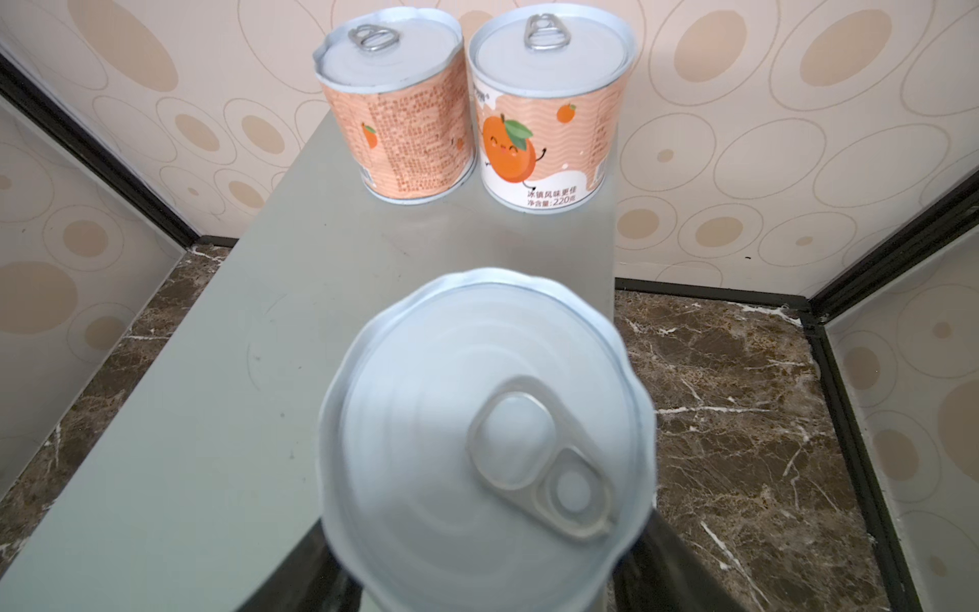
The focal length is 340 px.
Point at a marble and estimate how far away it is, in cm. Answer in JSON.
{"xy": [154, 315], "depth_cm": 61.8}
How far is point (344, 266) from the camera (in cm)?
18.3
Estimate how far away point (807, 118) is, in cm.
35.8
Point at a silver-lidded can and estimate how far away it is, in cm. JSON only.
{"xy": [487, 440], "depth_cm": 7.6}
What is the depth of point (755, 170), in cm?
41.6
